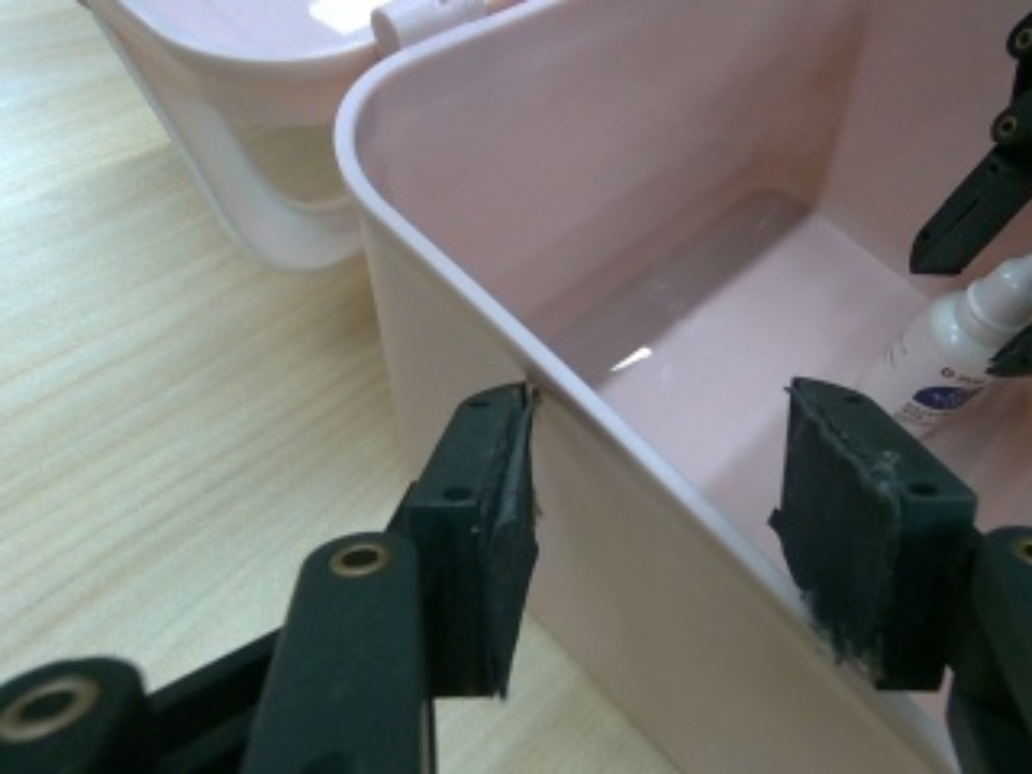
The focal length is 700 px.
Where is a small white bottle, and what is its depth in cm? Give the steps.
Position in the image: (956, 346)
Endpoints: (936, 300), (994, 352)
Apparent size = √((994 − 936)² + (352 − 300)²) = 78 px
Actual size ≈ 2.4 cm
Distance = focal length × actual size / apparent size = 700 × 2.4 / 78 = 21.5 cm
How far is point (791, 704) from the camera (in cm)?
9.3
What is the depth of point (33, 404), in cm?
20.2
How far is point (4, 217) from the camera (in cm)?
23.1
